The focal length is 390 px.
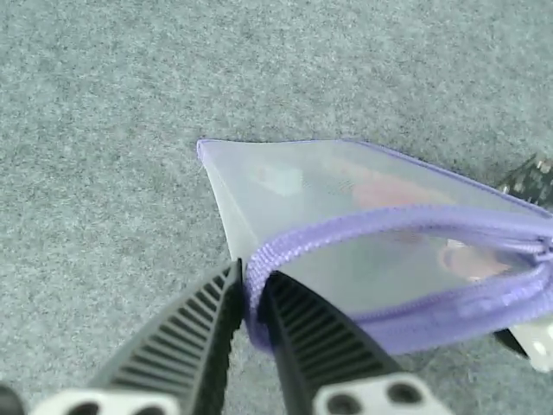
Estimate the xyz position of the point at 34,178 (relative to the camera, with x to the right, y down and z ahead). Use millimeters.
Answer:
(-180, -22, 294)

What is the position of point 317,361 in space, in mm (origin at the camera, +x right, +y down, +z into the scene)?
(9, 34, 86)

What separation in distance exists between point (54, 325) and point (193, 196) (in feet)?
0.441

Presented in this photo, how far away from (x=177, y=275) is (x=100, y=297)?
0.056m

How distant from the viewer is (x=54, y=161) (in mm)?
297

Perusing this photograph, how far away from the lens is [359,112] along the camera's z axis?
32.4 centimetres

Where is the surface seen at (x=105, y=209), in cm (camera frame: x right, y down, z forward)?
(-12.7, 0.1, 29.5)

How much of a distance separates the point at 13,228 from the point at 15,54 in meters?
0.138

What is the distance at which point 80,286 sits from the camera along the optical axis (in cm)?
28.5

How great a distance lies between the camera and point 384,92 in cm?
32.9

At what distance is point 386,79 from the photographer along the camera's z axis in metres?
0.331

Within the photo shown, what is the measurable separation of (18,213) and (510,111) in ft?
1.324

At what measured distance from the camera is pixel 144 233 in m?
0.295

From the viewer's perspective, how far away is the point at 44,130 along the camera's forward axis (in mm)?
299

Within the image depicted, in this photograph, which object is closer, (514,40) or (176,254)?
(176,254)

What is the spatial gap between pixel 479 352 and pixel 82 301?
0.989 feet

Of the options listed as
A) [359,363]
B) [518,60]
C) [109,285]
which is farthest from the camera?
[518,60]

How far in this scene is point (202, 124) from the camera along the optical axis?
311mm

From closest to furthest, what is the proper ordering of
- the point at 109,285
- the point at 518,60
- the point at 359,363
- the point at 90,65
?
the point at 359,363
the point at 109,285
the point at 90,65
the point at 518,60

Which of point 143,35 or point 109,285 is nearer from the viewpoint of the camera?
point 109,285

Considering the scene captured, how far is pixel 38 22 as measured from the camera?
1.026 ft

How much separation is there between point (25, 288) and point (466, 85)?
0.384 metres

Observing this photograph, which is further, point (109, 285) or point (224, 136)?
point (224, 136)
